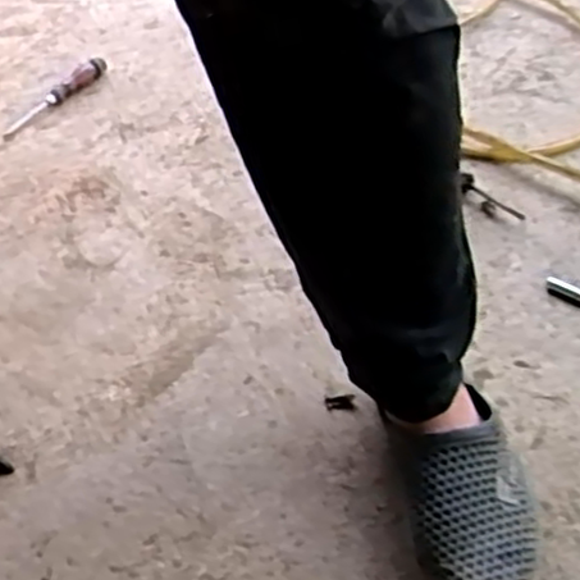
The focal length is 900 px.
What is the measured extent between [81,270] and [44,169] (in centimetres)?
19.3

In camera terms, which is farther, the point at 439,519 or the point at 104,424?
the point at 104,424

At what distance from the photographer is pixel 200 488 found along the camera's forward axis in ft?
2.587

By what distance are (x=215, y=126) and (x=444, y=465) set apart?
62.7 centimetres

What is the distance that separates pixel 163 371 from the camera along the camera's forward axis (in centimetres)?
88.8

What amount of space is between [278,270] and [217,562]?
1.113 ft

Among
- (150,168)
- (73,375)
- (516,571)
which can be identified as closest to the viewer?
(516,571)

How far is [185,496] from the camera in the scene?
2.575ft

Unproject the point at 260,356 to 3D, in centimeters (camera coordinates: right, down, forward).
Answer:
(-2.9, 6.6, 88.8)

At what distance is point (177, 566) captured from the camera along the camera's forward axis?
745 mm

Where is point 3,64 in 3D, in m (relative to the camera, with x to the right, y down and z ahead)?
(-0.417, -0.328, 1.303)

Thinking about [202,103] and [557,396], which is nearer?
[557,396]

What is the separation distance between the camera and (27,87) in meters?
1.254

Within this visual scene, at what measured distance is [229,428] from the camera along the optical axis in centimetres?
84.2

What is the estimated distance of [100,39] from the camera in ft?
4.404

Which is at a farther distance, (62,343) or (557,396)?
(62,343)

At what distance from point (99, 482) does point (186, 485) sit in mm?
83

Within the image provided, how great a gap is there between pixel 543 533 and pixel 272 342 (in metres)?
0.319

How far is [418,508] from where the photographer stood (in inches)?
28.13

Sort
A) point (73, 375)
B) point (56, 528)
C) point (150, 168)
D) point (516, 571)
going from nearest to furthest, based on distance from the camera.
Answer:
1. point (516, 571)
2. point (56, 528)
3. point (73, 375)
4. point (150, 168)

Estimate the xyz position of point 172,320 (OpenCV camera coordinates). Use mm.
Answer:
(-123, 32, 936)

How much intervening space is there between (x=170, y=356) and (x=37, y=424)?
143 millimetres

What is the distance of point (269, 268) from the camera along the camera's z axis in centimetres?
97.8
